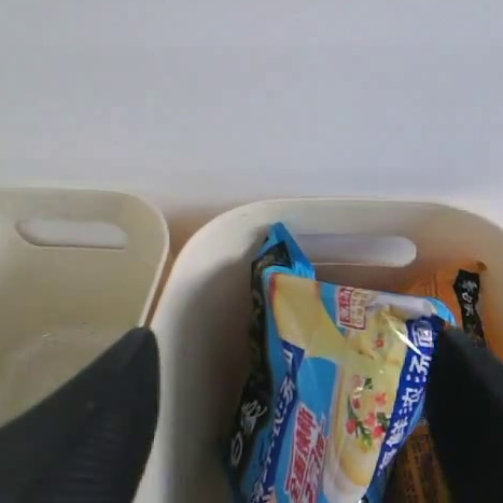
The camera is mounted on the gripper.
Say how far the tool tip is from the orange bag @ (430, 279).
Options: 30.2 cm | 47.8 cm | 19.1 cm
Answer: 19.1 cm
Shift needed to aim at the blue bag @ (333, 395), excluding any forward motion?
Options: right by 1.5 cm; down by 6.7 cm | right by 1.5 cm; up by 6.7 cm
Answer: right by 1.5 cm; down by 6.7 cm
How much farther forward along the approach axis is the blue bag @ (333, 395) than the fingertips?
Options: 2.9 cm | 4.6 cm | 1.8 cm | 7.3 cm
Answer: 7.3 cm
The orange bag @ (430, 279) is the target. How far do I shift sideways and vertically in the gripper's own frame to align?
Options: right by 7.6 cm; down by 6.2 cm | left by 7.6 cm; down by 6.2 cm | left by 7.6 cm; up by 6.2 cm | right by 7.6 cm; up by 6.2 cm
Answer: right by 7.6 cm; down by 6.2 cm
